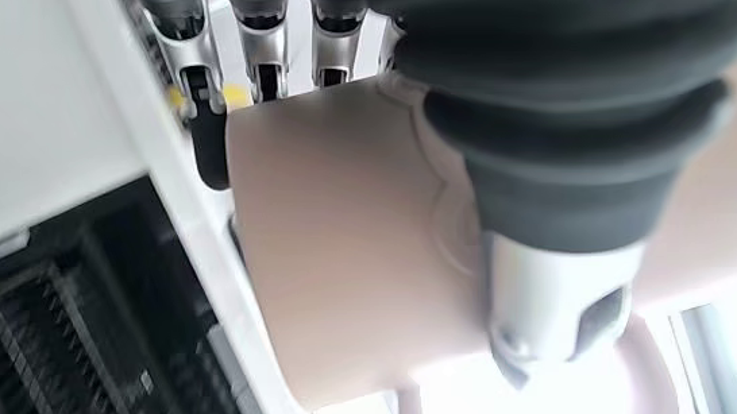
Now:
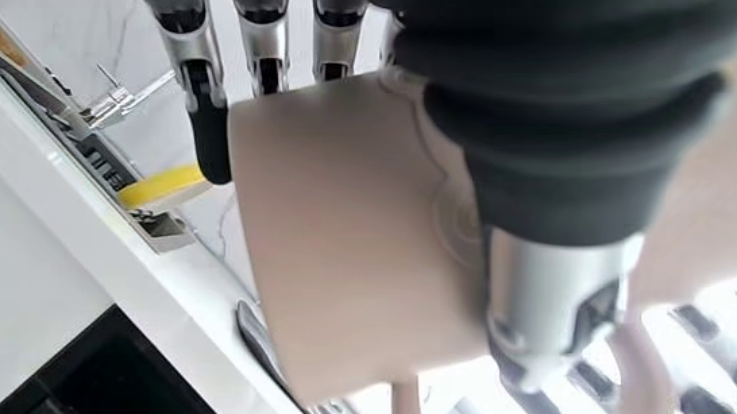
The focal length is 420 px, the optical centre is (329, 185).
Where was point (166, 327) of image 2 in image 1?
[181, 201]
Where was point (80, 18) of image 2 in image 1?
out of view
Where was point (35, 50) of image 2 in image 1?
out of view
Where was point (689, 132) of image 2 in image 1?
on the gripper
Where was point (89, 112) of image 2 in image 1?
hidden
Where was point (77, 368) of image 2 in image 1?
[109, 211]
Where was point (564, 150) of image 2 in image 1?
on the gripper
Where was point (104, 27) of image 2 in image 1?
out of view
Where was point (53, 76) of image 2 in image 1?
out of view
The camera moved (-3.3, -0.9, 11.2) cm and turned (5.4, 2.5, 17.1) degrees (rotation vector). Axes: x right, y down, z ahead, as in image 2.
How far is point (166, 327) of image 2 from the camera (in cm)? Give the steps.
Match in image 1: (181, 201)
Lens distortion: small
With the camera's turn undone = (181, 201) rotated by (-5.4, -2.5, -17.1) degrees = (176, 288)
Disparity in y = 288 - 327 = -39 px
Pixels from centre = 288 - 185 = 103 px
Depth = (focal length * move down - pixels from centre * move ahead) / disparity = (420 * (-0.9) - 103 * 11.2) / (-39) = (-378 - 1153.6) / (-39) = -1531.6 / (-39) = 39.3 cm
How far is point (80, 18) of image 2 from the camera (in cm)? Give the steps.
Match in image 1: out of view, so can't triangulate
Depth: about 94.1 cm
